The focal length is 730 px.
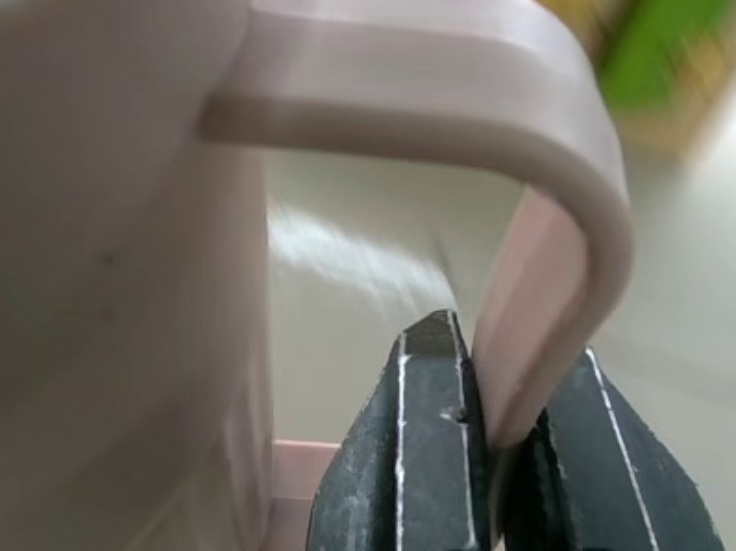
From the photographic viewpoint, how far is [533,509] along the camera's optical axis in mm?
66

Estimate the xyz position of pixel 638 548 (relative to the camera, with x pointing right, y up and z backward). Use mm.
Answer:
(22, -22, -59)

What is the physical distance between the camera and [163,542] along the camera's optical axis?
8.0 cm

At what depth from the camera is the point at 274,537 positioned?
4.21 inches

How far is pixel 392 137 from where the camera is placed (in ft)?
0.171

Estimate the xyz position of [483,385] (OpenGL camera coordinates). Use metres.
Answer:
(0.012, -0.011, -0.072)

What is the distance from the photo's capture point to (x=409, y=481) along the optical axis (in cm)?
6.3

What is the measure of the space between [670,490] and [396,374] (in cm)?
2.7

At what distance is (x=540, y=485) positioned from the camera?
0.213 feet

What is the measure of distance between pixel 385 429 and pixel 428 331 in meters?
0.014

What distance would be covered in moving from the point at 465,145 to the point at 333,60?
1.2 cm

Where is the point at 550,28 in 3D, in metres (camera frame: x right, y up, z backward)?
(0.016, 0.021, -0.061)

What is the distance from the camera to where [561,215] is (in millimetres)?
58

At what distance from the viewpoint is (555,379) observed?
64 mm

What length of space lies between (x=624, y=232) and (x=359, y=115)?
0.86 inches

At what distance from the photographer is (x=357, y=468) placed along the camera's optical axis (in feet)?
0.216
